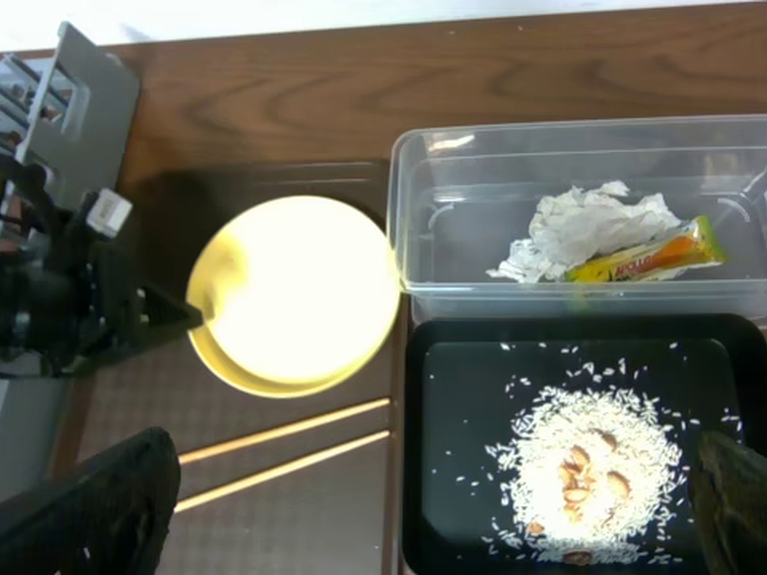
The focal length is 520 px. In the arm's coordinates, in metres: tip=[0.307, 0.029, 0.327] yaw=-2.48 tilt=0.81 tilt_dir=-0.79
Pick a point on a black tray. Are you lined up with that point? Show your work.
Black tray: pixel (707, 374)
Where the gripper would land, going straight down: (480, 485)
Error right in the image ≈ 0.181 m
Error up in the image ≈ 0.083 m
Image right, in the arm's axes = (cos(yaw), sin(yaw)) = (cos(-2.48), sin(-2.48)) = (-0.789, -0.614)
Image up, in the arm's axes = (-sin(yaw), cos(yaw)) = (0.614, -0.789)
Move = error right × image right + error up × image up = 0.181 × (-0.789, -0.614) + 0.083 × (0.614, -0.789) = (-0.092, -0.177) m
Goal = tip + move = (0.307, 0.029) + (-0.092, -0.177) = (0.215, -0.148) m
Length of the move = √((-0.092)² + (-0.177)²) = 0.199 m
Lined up (within 0.02 m)? 0.199 ≥ 0.02, so no
